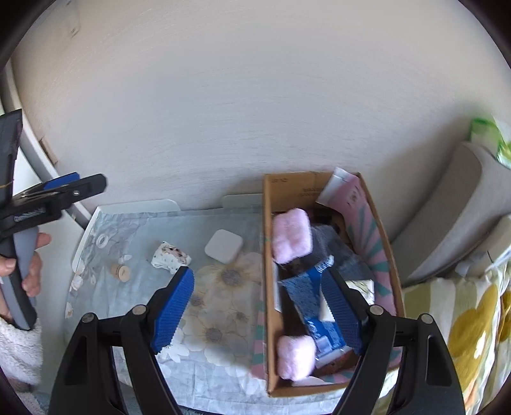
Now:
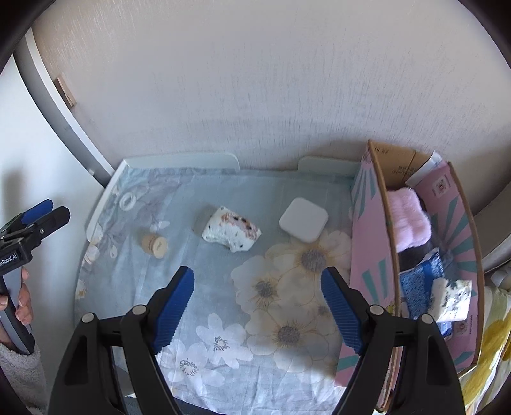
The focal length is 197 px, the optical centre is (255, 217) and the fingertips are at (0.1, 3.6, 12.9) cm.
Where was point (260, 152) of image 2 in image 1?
[191, 197]
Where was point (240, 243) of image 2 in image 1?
[175, 267]
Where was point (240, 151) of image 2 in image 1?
[177, 197]
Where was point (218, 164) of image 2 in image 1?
[164, 208]
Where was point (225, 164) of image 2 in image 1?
[170, 208]
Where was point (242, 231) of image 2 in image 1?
[175, 258]
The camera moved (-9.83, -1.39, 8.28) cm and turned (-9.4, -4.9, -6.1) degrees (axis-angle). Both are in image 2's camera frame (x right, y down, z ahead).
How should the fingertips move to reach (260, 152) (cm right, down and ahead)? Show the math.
In image 1: (191, 197)
Lens distortion: too large to triangulate
Estimated depth ≈ 30.1 cm
Right of the camera ≈ 0.7 cm
Down from the camera ≈ -10.3 cm
From the fingertips = (right, down, depth) - fingertips = (0.7, -10.3, 30.1) - (0.1, 3.6, 12.9) = (0.6, -13.9, 17.2) cm
Between the fingers? no
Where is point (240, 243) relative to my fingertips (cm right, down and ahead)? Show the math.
In image 1: (175, 267)
Lens distortion: too large to triangulate
Estimated depth ≈ 25.4 cm
Right of the camera = (x - centre x) × depth / focal length = (240 - 255) × 25.4 / 197 = -1.9 cm
Down from the camera = (y - centre y) × depth / focal length = (243 - 217) × 25.4 / 197 = 3.4 cm
From the fingertips = (right, down, depth) - fingertips = (-1.9, 3.4, 25.4) - (0.1, 3.6, 12.9) = (-2.0, -0.2, 12.5) cm
Between the fingers? no
